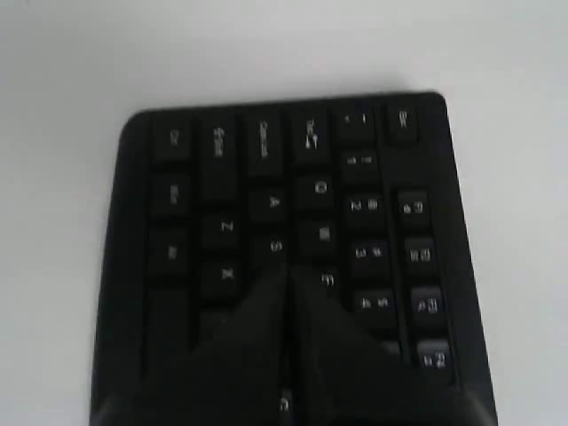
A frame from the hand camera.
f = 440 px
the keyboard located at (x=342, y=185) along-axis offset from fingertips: 6.1 centimeters
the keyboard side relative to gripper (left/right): Right
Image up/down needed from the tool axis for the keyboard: Up
